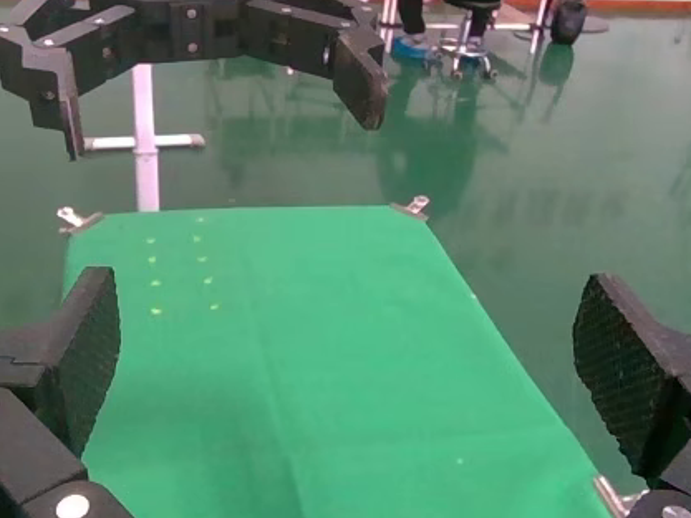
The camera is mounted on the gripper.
From where this photo was taken, how far away is the point at <476, 163> in centimetres?
271.2
Estimate how far from the lens the point at <645, 197> is. Use centimetres.
255.2
what is distance of the point at <388, 194> to the camera
Use centimetres.
249.7
